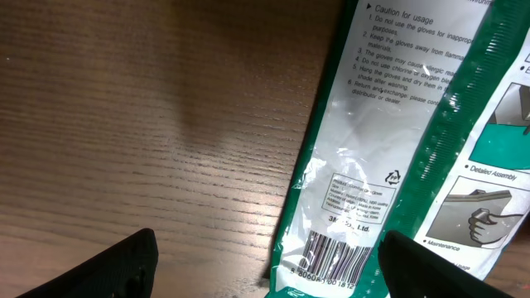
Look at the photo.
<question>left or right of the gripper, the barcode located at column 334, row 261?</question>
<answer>Right for the barcode located at column 334, row 261.</answer>
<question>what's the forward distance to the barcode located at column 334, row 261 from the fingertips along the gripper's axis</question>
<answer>Close to 1.5 inches.</answer>
